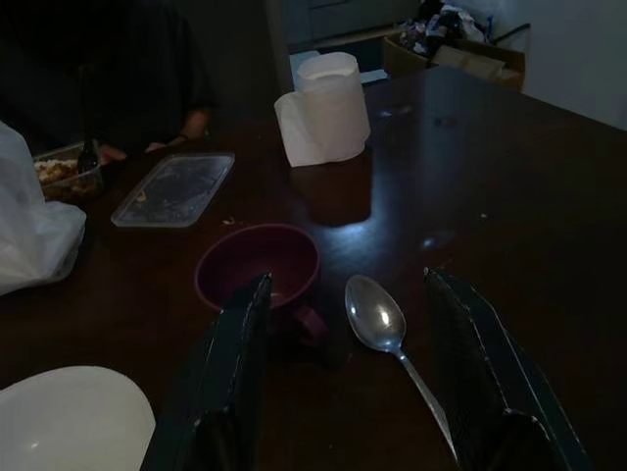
Estimate depth: the spot at column 214, row 172. -> 21.3 in.
From this vantage point, how far off is the spot at column 396, row 279? -> 13.7 in.
camera to the spot at column 376, row 108 distance pls -> 25.0 in.
